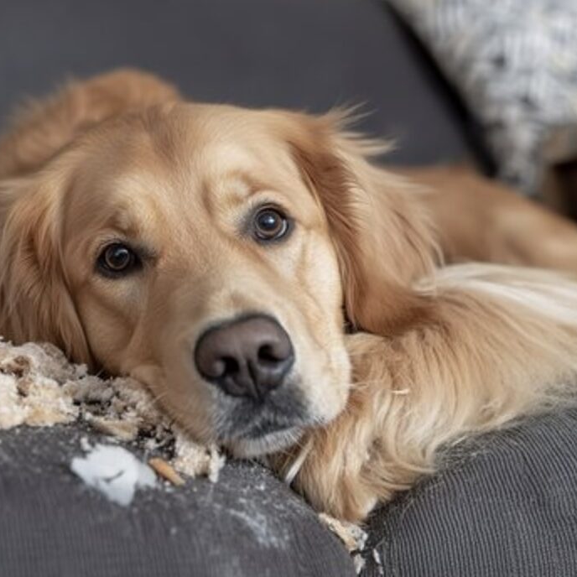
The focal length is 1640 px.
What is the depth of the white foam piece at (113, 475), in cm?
62.4
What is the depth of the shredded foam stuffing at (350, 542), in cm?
67.1
